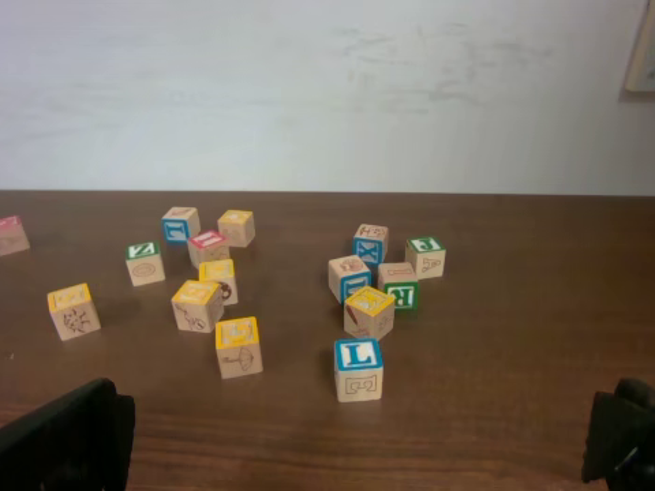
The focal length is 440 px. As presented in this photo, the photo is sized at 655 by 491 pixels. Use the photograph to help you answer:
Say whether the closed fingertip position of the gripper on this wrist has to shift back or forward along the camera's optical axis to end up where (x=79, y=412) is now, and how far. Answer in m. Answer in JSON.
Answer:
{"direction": "back", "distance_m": 0.018}

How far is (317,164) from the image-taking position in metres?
0.619

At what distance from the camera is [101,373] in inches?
13.47

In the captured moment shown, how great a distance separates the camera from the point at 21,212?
600 millimetres

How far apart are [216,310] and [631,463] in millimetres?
341

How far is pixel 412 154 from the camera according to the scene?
602mm

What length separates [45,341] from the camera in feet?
1.226

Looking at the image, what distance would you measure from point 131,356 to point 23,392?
7.4 cm

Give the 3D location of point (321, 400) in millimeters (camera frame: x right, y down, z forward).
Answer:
(-4, 110, 314)

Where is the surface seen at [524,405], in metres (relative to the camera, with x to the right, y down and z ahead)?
(0.137, 0.112, 0.304)

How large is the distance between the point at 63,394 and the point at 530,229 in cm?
50.1

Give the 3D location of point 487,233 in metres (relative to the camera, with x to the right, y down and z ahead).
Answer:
(0.191, -0.014, 0.523)

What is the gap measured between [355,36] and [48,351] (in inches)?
18.15

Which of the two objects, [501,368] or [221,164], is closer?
[501,368]

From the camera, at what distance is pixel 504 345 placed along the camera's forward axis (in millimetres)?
356

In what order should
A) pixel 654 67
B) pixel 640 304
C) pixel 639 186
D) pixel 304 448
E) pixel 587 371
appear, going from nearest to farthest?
1. pixel 304 448
2. pixel 587 371
3. pixel 640 304
4. pixel 654 67
5. pixel 639 186

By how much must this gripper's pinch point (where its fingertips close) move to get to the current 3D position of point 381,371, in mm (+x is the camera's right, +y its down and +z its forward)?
(35, 51, 205)

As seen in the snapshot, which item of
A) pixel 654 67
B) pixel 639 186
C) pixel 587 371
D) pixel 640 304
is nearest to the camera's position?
pixel 587 371

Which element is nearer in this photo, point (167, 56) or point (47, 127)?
point (167, 56)

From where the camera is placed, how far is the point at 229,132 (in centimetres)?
60.5

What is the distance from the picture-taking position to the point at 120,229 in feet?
1.810

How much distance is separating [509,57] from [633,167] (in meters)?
0.236

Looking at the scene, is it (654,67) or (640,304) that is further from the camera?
(654,67)

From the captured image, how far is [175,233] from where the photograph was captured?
0.514 m

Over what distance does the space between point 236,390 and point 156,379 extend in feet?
0.210

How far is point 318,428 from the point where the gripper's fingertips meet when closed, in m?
0.217

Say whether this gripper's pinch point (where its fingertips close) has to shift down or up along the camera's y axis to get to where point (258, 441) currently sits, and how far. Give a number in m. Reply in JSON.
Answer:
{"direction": "down", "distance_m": 0.092}
